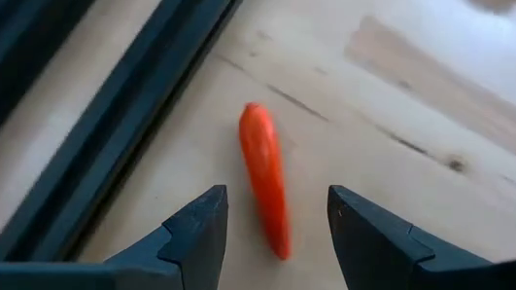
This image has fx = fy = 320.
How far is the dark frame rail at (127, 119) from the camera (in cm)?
11.5
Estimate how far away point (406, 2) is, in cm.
14.7
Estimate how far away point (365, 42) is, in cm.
14.3
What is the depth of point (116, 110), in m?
0.114
